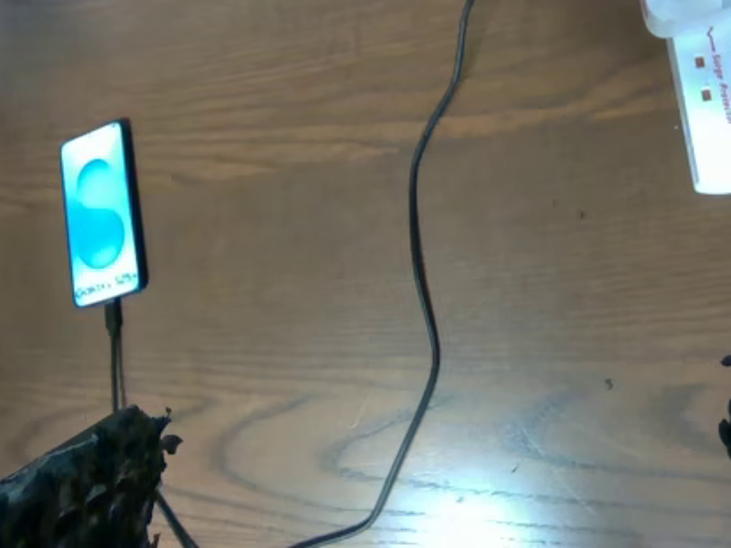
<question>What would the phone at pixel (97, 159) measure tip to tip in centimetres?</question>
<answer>15.6 cm.</answer>
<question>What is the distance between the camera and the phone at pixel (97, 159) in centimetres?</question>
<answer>51.4 cm.</answer>
